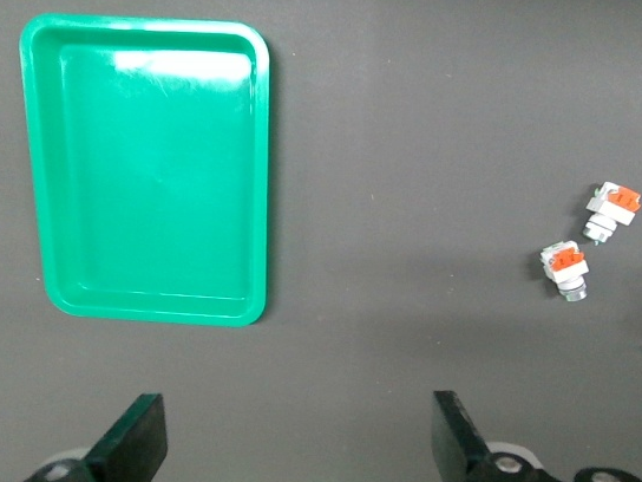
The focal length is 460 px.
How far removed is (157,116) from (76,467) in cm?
46.9

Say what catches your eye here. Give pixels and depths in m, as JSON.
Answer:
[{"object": "white-grey buttons", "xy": [564, 266], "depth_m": 0.496}]

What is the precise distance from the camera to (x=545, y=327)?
544 millimetres

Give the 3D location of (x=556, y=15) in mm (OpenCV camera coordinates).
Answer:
(243, -232, 468)

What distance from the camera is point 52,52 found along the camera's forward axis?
1.647 ft

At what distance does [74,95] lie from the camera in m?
0.519

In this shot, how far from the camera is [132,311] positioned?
1.785 feet

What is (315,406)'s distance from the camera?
0.588 metres

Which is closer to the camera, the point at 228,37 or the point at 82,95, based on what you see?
the point at 228,37

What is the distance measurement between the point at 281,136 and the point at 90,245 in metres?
0.269

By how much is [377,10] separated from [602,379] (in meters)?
0.511

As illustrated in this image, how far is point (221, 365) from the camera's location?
0.584 metres

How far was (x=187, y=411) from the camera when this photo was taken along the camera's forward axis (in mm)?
603

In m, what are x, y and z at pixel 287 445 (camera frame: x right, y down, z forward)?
(-0.045, 0.274, 0.605)

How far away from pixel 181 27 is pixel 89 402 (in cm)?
48.5

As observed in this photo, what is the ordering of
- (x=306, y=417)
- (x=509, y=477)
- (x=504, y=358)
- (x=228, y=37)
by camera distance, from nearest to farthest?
(x=509, y=477)
(x=228, y=37)
(x=504, y=358)
(x=306, y=417)

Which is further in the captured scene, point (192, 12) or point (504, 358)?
point (504, 358)

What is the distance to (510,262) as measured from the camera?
52.9 cm
